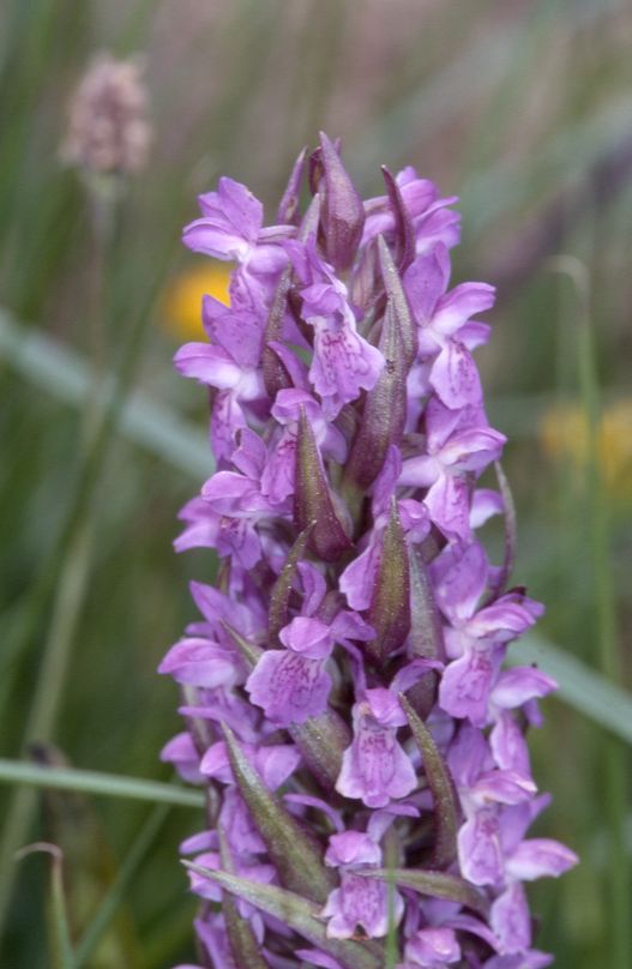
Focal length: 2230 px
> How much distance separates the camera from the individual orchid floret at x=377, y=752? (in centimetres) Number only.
26.3
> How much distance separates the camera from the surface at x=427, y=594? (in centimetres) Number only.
26.7
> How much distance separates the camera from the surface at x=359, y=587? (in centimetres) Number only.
26.3
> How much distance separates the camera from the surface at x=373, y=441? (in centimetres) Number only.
26.5
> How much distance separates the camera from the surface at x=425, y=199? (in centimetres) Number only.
27.8
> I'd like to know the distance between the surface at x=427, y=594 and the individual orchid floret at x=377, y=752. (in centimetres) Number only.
2.0
